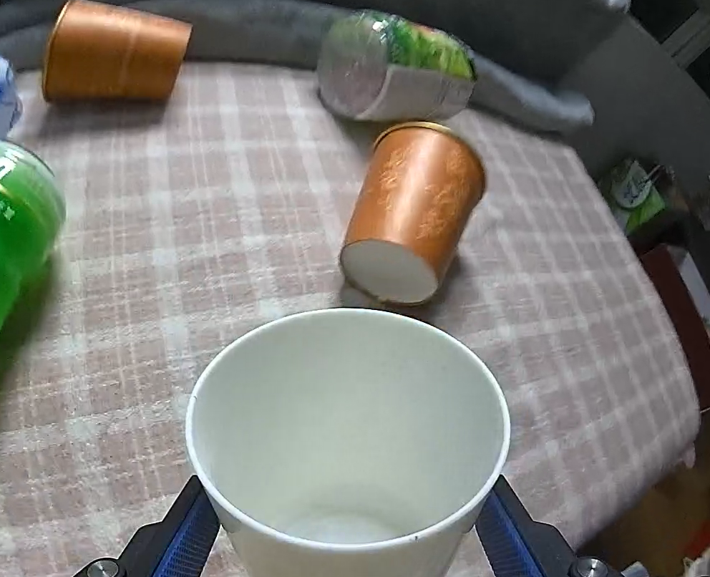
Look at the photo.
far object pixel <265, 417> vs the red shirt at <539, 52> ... No red shirt in view.
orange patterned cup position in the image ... <414, 213>
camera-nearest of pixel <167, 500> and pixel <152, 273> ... pixel <167, 500>
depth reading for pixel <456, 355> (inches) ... 4.4
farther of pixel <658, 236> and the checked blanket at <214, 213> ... pixel <658, 236>
